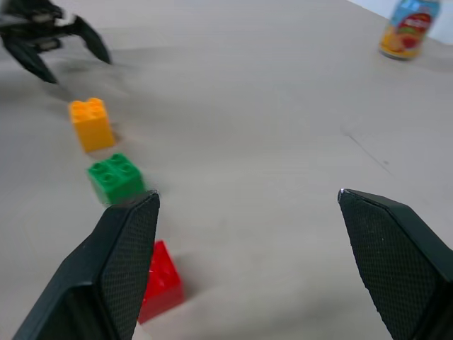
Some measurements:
If this photo were rotated a quarter turn clockwise, would the red cube at (164, 294) end up above or below the orange-yellow studded plastic cube at (88, 115)? -> Below.
If the picture were gradually cropped from its right side, which of the orange-yellow studded plastic cube at (88, 115) or the red cube at (164, 294) would survive longer? -> The orange-yellow studded plastic cube.
Measuring sideways from the green cube at (115, 178), which edge of the frame, left or right, could a ruler reach only in the longest distance? -> Right.
Treating the picture as a map oriented with south at the top, which is further south: the red cube at (164, 294) or the orange-yellow studded plastic cube at (88, 115)? -> The orange-yellow studded plastic cube.
